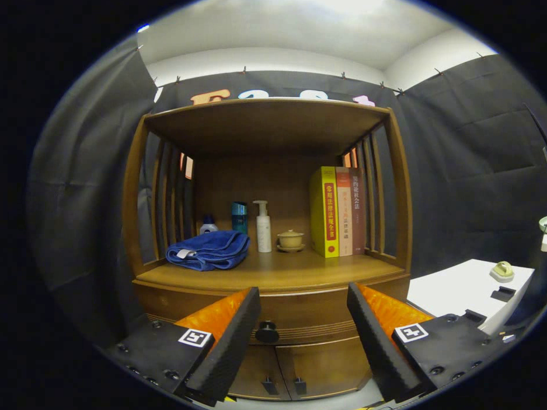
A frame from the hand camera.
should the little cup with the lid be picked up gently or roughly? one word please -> gently
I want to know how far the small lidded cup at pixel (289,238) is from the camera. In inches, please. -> 25.1 inches
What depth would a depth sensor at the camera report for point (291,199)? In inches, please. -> 29.0 inches
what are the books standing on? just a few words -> a wooden cabinet shelf
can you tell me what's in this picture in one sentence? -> a two-fingered gripper faces a wooden cabinet whose open shelf holds a blue towel, some bottles, a small lidded cup and a few upright books.
